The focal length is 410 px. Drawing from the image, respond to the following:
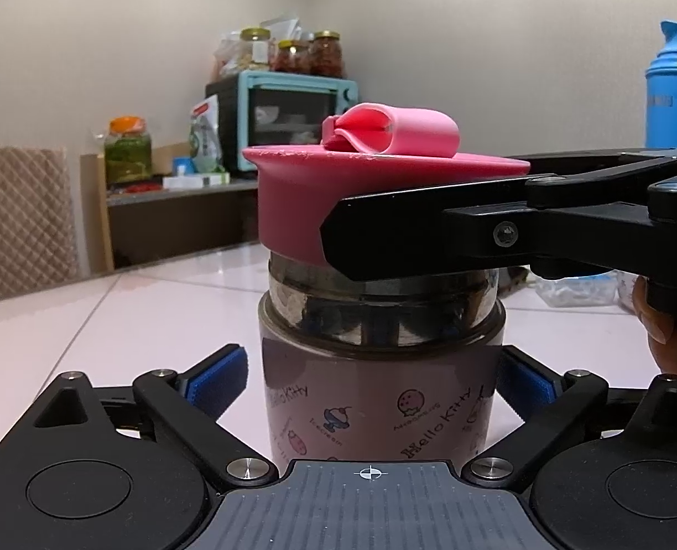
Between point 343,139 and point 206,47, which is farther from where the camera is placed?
point 206,47

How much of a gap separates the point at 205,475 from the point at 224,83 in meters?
1.212

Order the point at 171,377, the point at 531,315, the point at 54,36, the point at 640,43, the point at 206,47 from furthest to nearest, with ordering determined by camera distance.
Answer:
the point at 206,47 → the point at 54,36 → the point at 640,43 → the point at 531,315 → the point at 171,377

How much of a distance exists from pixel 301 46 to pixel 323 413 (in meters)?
1.249

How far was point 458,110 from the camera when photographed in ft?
3.430

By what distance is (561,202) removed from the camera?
6.7cm

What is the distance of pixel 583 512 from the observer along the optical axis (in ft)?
0.149

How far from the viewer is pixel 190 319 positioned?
36.8 centimetres

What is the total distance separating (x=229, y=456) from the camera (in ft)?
0.227

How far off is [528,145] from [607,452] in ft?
3.369

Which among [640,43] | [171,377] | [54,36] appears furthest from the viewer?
[54,36]

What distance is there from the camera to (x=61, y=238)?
2.976 feet

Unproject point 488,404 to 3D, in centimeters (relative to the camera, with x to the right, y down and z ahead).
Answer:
(4.6, 4.1, 12.0)

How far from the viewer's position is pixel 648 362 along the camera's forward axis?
266 mm

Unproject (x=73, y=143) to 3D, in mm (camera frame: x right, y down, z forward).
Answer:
(-779, -363, 985)

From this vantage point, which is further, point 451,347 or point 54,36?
point 54,36

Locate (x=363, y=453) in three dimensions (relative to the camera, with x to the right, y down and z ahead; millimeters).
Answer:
(6, 50, 108)

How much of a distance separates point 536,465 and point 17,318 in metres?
0.464

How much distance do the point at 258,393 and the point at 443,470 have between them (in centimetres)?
21.8

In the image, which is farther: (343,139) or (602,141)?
(602,141)

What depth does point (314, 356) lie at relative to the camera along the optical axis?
10.6 cm

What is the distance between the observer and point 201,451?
7.0 cm

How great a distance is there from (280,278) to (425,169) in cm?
5.1
